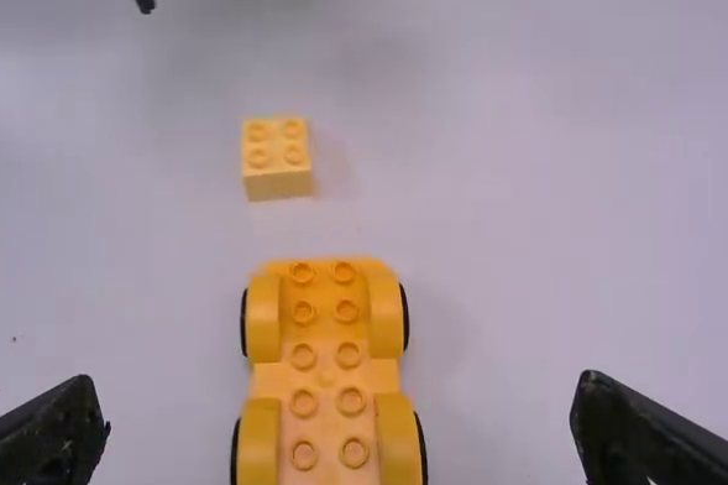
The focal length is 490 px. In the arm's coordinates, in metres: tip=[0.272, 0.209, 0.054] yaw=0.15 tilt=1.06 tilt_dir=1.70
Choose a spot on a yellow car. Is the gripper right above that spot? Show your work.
Yellow car: pixel (328, 433)
Where the gripper would land: (331, 461)
Offset right in the image ≈ -0.001 m
Offset up in the image ≈ 0.008 m
Image right, in the arm's axes = (cos(yaw), sin(yaw)) = (cos(0.15), sin(0.15)) = (0.989, 0.149)
Image up, in the arm's axes = (-sin(yaw), cos(yaw)) = (-0.149, 0.989)
Move = offset right * image right + offset up * image up = -0.001 * (0.989, 0.149) + 0.008 * (-0.149, 0.989) = (-0.002, 0.008) m
Target = tip + move = (0.272, 0.209) + (-0.002, 0.008) = (0.270, 0.217) m
Distance to move = sqrt((-0.002)^2 + 0.008^2) = 0.008 m
Lined up (within 0.02 m)? 0.008 < 0.02, so yes
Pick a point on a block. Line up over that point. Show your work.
Block: pixel (276, 152)
Where the gripper would land: (331, 461)
Offset right in the image ≈ -0.026 m
Offset up in the image ≈ 0.130 m
Image right, in the arm's axes = (cos(yaw), sin(yaw)) = (cos(0.15), sin(0.15)) = (0.989, 0.149)
Image up, in the arm's axes = (-sin(yaw), cos(yaw)) = (-0.149, 0.989)
Move = offset right * image right + offset up * image up = -0.026 * (0.989, 0.149) + 0.130 * (-0.149, 0.989) = (-0.045, 0.125) m
Target = tip + move = (0.272, 0.209) + (-0.045, 0.125) = (0.227, 0.334) m
Distance to move = sqrt((-0.045)^2 + 0.125^2) = 0.133 m
Already lined up (within 0.02 m)? 0.133 >= 0.02, so no
